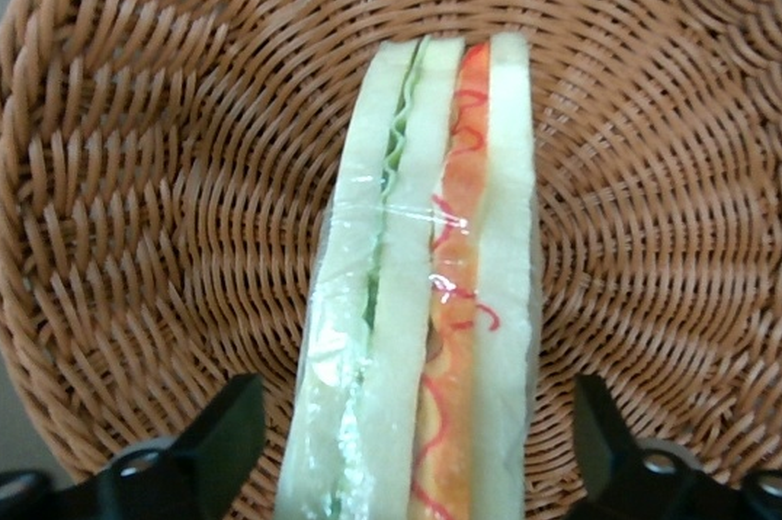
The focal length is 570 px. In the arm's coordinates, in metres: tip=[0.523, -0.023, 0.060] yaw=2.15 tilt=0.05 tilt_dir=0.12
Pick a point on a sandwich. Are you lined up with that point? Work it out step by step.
Sandwich: at (425, 317)
Spot straight below the gripper: (423, 388)
Offset right in the image: about 0.004 m
Offset up in the image: about 0.036 m
Image right, in the arm's axes = (cos(yaw), sin(yaw)) = (cos(2.15), sin(2.15)) = (-0.547, 0.837)
Image up, in the arm's axes = (-sin(yaw), cos(yaw)) = (-0.837, -0.547)
Move = offset right * image right + offset up * image up = 0.004 * (-0.547, 0.837) + 0.036 * (-0.837, -0.547) = (-0.032, -0.016) m
Goal = tip + move = (0.523, -0.023) + (-0.032, -0.016) = (0.491, -0.039) m
Length of the move = sqrt((-0.032)^2 + (-0.016)^2) = 0.036 m
Lined up (within 0.02 m)? 0.036 >= 0.02, so no
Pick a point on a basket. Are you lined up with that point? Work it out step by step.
Basket: at (752, 143)
Spot straight below the gripper: (423, 388)
Offset right in the image: about 0.111 m
Offset up in the image: about 0.066 m
Image right, in the arm's axes = (cos(yaw), sin(yaw)) = (cos(2.15), sin(2.15)) = (-0.547, 0.837)
Image up, in the arm's axes = (-sin(yaw), cos(yaw)) = (-0.837, -0.547)
Move = offset right * image right + offset up * image up = 0.111 * (-0.547, 0.837) + 0.066 * (-0.837, -0.547) = (-0.116, 0.057) m
Goal = tip + move = (0.523, -0.023) + (-0.116, 0.057) = (0.407, 0.034) m
Length of the move = sqrt((-0.116)^2 + 0.057^2) = 0.129 m
Lined up (within 0.02 m)? 0.129 >= 0.02, so no
